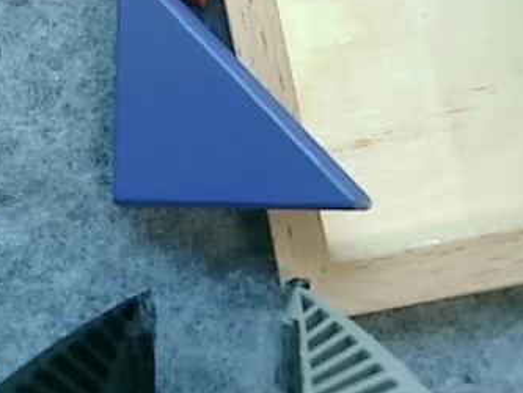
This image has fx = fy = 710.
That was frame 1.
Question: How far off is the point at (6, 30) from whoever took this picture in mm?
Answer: 140

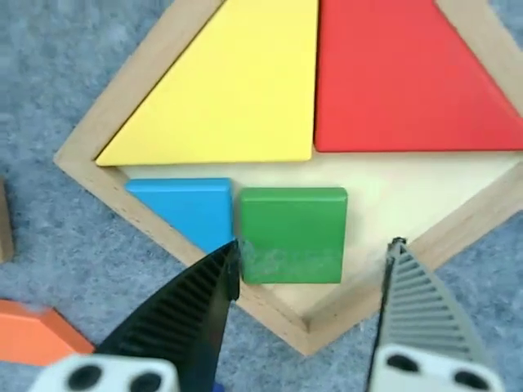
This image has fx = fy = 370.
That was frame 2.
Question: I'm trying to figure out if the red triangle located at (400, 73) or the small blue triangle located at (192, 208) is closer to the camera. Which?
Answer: red triangle

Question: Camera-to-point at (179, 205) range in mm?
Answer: 123

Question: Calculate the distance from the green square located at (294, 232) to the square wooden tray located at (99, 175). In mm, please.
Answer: 67

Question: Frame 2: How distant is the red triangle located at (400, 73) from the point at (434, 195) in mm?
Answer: 45

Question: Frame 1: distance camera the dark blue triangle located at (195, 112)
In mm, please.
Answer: 123

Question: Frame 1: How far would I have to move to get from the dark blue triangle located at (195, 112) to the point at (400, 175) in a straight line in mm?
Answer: 41

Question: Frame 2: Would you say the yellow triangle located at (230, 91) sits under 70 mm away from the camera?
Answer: No

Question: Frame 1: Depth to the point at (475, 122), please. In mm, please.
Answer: 138

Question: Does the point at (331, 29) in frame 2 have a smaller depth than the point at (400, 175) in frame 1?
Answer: Yes

